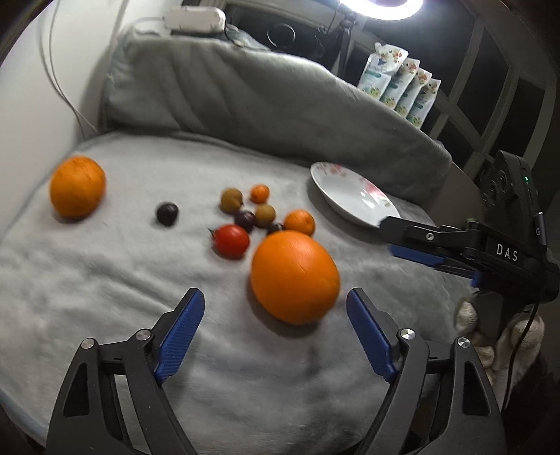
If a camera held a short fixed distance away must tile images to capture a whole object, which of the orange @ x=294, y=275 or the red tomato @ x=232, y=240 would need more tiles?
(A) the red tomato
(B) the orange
(B)
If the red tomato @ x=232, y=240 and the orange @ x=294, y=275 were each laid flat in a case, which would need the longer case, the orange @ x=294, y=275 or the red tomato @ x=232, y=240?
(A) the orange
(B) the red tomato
(A)
